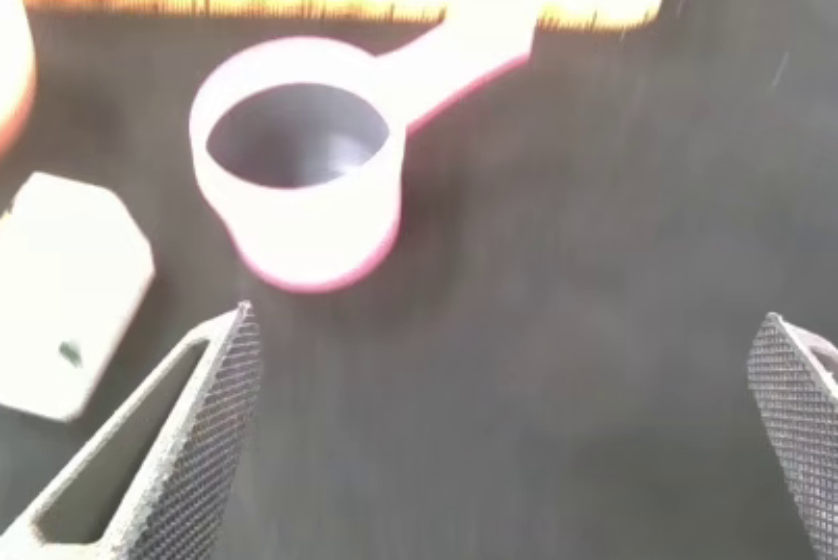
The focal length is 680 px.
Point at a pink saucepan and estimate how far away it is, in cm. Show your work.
Location: (308, 107)
Edges: (358, 49), (382, 258)
Size in pixels = √((382 - 358)² + (258 - 49)²) = 210 px
Real size ≈ 9.1 cm
Depth = focal length · real size / size in pixels = 680 · 9.1 / 210 = 29.5 cm
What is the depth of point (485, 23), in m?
0.304
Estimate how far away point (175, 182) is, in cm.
34.2
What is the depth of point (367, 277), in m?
0.320
